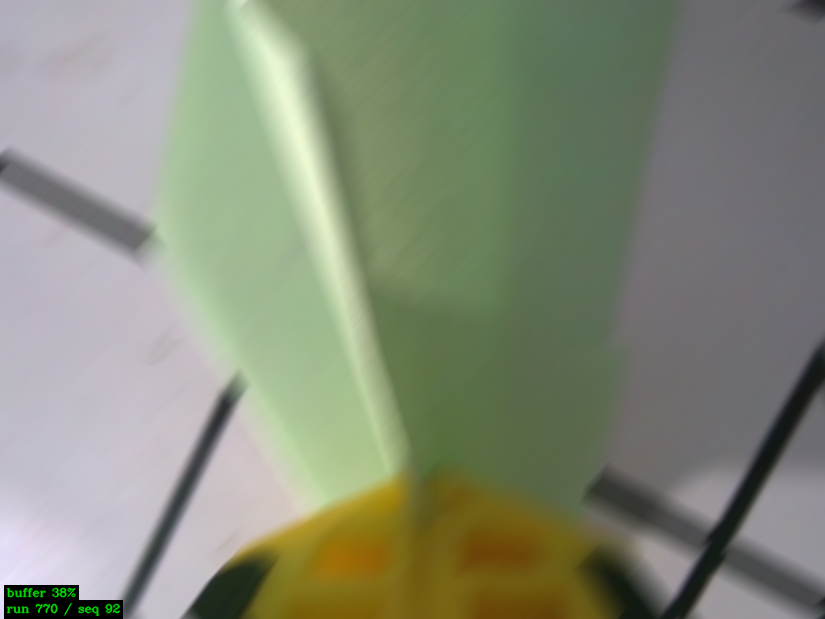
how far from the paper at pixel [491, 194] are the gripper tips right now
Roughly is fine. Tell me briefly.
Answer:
Estimated at 6 centimeters.
